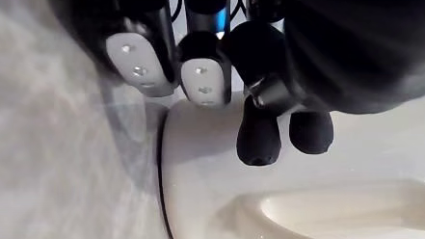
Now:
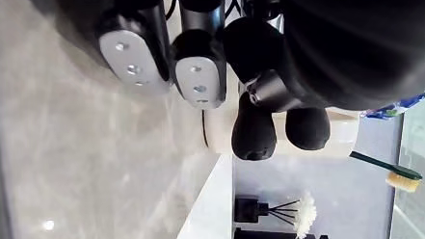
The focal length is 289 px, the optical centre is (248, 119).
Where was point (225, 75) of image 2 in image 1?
on the gripper
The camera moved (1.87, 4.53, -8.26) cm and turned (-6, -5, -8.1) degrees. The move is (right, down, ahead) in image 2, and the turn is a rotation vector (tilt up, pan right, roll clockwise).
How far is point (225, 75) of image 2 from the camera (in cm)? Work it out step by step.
In image 1: it moves with the camera, so can't triangulate
Depth: about 9.7 cm
